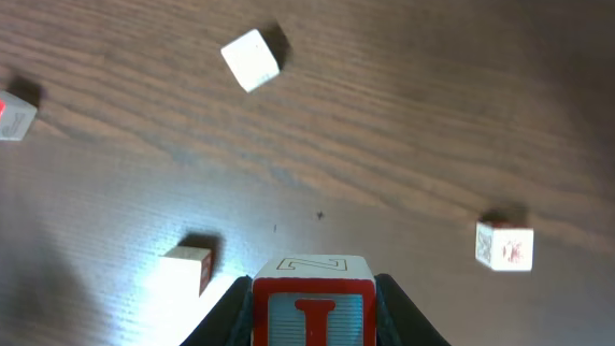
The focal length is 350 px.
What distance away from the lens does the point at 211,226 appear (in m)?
0.28

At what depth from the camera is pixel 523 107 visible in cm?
27.9

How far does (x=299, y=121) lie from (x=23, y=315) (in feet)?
0.92

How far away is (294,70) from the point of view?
0.904ft

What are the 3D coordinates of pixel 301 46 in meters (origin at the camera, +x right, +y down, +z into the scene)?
(-0.005, -0.099, 0.274)

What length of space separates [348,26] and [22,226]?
311 millimetres

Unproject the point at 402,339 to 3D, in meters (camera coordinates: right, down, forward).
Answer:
(0.017, 0.030, 0.063)

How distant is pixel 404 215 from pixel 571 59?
18.2cm

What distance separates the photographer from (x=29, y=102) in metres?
0.28

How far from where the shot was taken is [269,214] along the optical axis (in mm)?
283

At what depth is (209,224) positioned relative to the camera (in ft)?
0.93

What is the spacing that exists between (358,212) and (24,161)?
0.899 feet

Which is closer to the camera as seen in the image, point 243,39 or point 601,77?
point 243,39

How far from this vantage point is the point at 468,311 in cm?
28.9

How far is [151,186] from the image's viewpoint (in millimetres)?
281

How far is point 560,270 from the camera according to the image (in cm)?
28.8

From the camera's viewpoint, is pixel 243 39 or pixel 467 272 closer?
pixel 243 39

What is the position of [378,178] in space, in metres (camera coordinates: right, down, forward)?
(0.058, 0.005, 0.282)

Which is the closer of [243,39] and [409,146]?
[243,39]

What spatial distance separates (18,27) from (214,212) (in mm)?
211

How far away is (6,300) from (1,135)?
0.14 m
